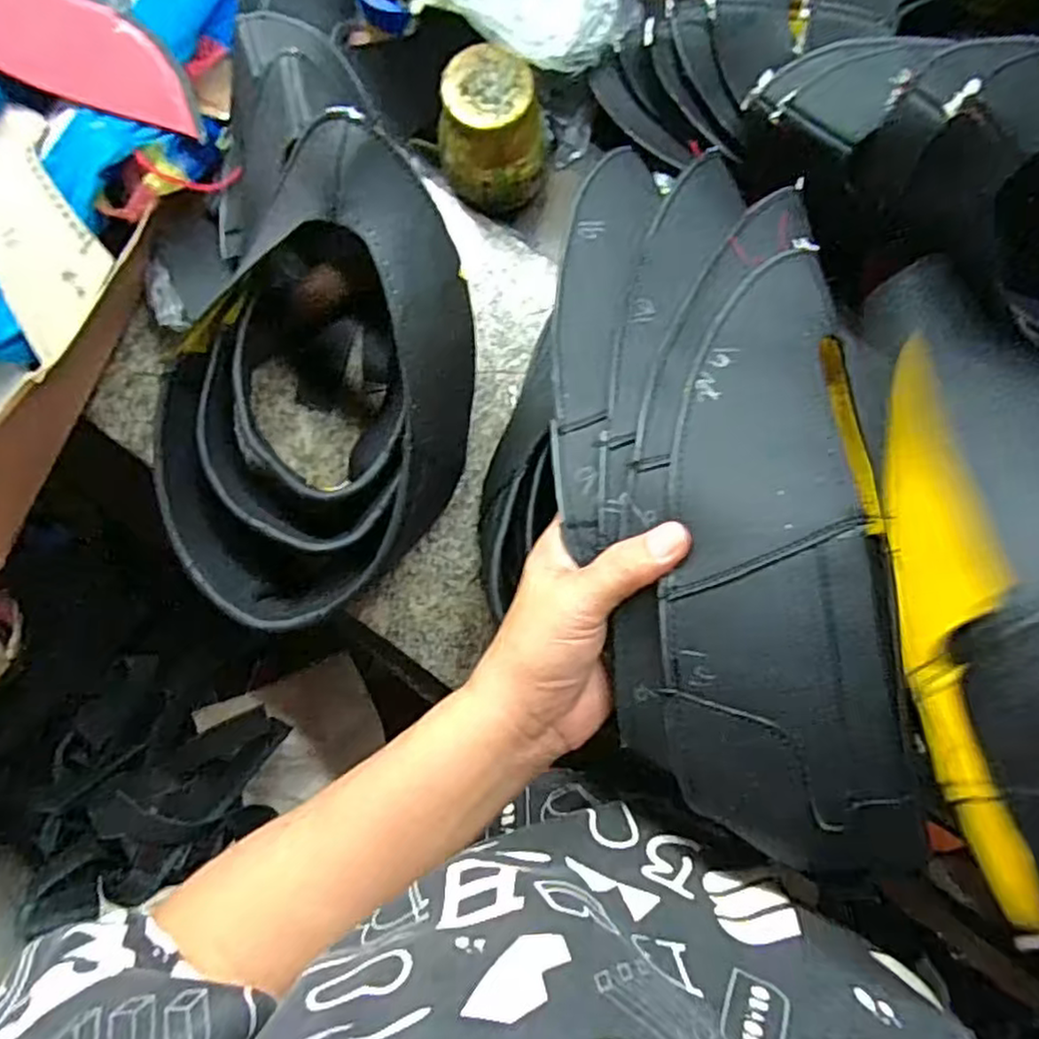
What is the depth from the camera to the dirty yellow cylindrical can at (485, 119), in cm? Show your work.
Opposite edges: (493, 43), (492, 216)
Physical span parallel to the image plane: about 11.3 cm
Span in pixels = sqrt((493 - 492)^2 + (216 - 43)^2) = 173 px
Focal length: about 690 px
Distance = focal length * physical span / span in pixels = 690 * 11.3 / 173 = 45.1 cm
